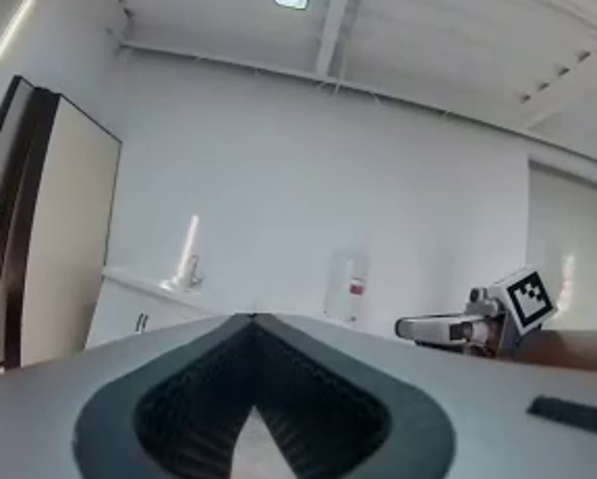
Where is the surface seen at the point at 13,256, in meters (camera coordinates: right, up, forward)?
(-1.681, -0.191, 1.461)

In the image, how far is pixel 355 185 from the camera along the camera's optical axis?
2612 millimetres

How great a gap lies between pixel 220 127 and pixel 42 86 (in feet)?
4.96

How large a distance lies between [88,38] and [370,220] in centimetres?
291.0

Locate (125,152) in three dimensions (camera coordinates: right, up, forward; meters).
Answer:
(-1.546, 0.736, 2.454)

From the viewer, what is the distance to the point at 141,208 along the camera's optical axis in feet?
8.03

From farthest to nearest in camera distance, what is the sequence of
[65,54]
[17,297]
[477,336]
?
[65,54] > [17,297] > [477,336]

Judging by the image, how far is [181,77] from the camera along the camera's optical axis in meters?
2.53

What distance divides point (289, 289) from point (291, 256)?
26.1 cm

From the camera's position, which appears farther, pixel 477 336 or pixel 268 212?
pixel 268 212

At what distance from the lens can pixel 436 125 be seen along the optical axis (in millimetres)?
2713

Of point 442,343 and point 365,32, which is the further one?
point 365,32

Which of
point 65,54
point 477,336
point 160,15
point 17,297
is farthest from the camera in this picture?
point 160,15

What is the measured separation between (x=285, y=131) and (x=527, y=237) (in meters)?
2.49

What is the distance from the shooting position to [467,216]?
2.68 m

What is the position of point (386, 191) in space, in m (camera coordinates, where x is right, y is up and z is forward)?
(0.752, 0.387, 2.632)

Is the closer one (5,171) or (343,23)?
(5,171)

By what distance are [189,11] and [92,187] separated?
1708 millimetres

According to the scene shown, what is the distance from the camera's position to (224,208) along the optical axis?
2.51 metres

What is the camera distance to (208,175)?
2516 millimetres

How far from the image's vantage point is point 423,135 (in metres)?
2.69

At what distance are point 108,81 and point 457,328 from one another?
10.848 feet

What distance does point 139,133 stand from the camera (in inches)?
97.44
